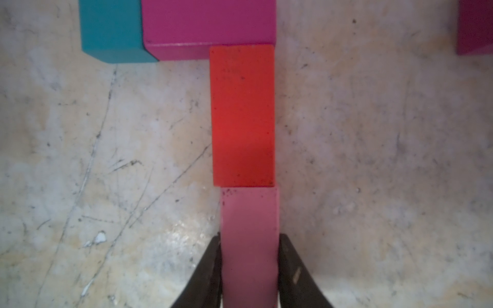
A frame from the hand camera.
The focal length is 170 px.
move to the red block at [242, 114] in tool frame: 0.3 cm left, 6.7 cm up, 1.6 cm forward
nearest to gripper (the pink block at [249, 240] | the magenta block at [208, 24]): the pink block
